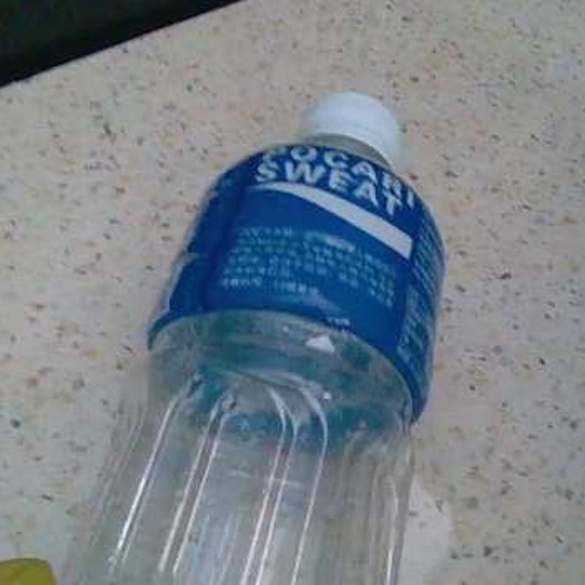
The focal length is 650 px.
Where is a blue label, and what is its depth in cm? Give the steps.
Pixel: (311, 233)
Edge pixels: (191, 232), (438, 298)
Span in pixels = √((438 - 191)² + (298 - 232)²) = 256 px
Real span ≈ 5.5 cm
Depth = focal length × real span / span in pixels = 650 × 5.5 / 256 = 14.0 cm
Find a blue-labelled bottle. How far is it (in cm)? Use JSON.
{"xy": [299, 437], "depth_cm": 11.8}
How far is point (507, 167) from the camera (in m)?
0.243
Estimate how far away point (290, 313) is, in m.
0.120
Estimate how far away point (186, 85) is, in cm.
23.5
